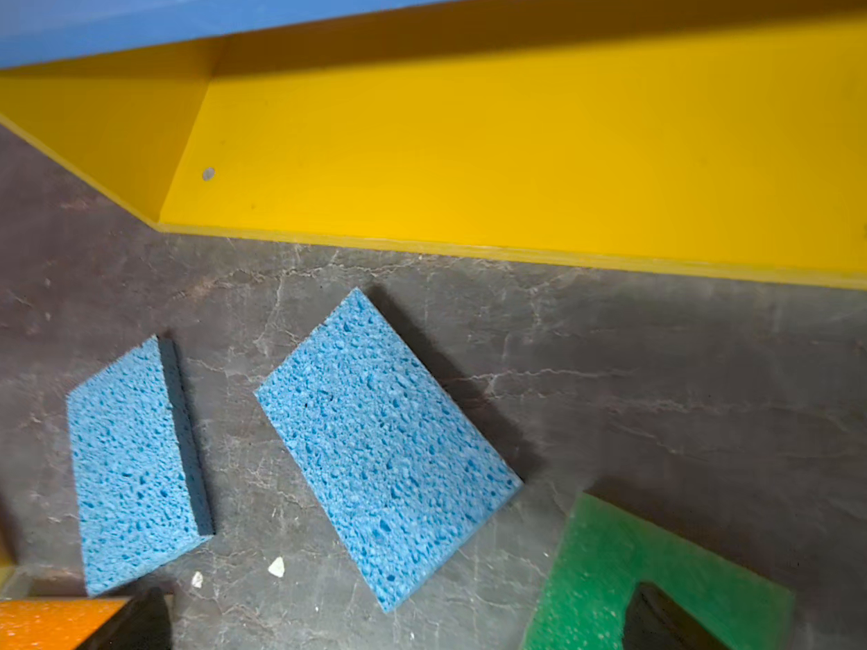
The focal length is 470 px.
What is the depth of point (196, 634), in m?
0.237
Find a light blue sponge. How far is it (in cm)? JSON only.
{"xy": [408, 478], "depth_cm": 20.7}
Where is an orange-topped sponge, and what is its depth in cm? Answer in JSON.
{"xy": [34, 631], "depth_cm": 24.9}
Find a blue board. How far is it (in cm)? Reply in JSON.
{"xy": [39, 4], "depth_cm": 17.2}
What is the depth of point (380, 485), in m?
0.211
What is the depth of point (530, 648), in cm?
16.6
